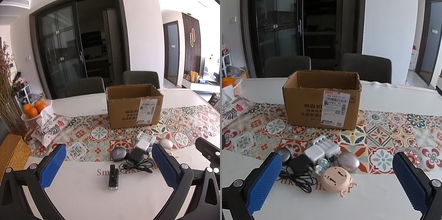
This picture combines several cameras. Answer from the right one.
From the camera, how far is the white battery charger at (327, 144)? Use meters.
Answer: 0.420 meters
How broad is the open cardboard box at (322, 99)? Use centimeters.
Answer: 23.4 centimeters
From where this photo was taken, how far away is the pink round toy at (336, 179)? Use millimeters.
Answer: 299 millimeters
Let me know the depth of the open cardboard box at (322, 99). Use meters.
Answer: 0.406 meters
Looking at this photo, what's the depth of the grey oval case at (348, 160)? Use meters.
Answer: 0.351 meters
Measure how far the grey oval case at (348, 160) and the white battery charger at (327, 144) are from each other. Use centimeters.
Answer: 9.6 centimeters
